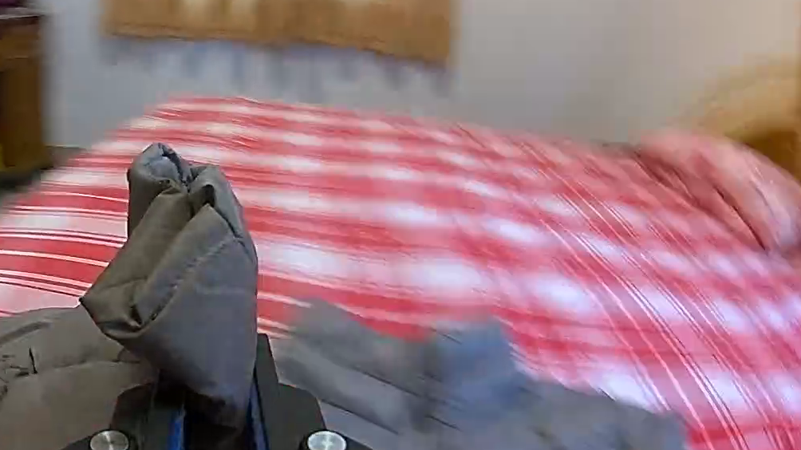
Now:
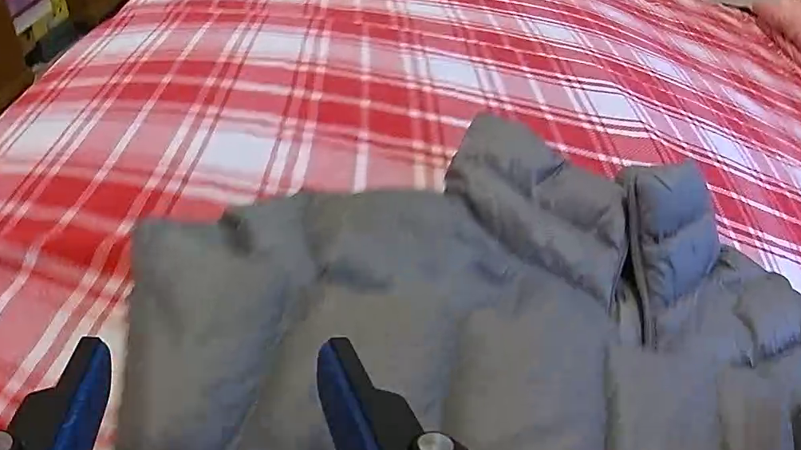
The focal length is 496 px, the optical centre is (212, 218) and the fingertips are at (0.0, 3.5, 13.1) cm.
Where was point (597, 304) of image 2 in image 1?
[392, 433]
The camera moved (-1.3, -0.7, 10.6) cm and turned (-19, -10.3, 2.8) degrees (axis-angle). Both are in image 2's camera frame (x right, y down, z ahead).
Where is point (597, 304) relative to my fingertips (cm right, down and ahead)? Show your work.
Same point in image 1: (392, 433)
Lens distortion: too large to triangulate
Depth by eye ≈ 18.0 cm
Right of the camera ≈ 18.4 cm
Down from the camera ≈ 4.1 cm
From the fingertips = (right, down, depth) - fingertips = (18.4, 4.1, 18.0) - (0.0, 3.5, 13.1) = (18.4, 0.6, 4.9) cm
Between the fingers? no
